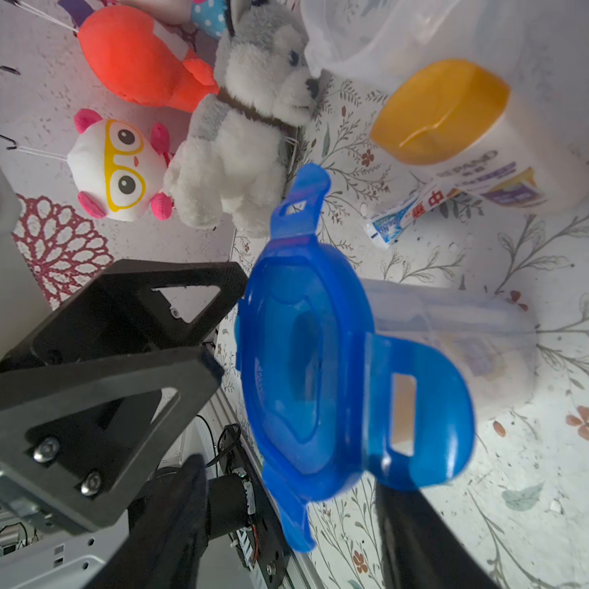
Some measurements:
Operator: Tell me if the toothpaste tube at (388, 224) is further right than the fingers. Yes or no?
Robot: Yes
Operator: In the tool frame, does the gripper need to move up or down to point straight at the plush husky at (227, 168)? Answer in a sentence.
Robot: In the gripper frame, pointing straight at the plush husky at (227, 168) requires the gripper to move up.
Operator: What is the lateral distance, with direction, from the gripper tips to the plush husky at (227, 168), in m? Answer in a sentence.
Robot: I need to move sideways to line up with the plush husky at (227, 168), and the move is 0.074 m left.
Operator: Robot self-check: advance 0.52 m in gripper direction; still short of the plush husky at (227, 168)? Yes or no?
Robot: No
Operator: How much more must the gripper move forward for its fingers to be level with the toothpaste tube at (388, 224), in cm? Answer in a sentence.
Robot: The approach depth from the fingertips to the toothpaste tube at (388, 224) is about 18.5 cm.
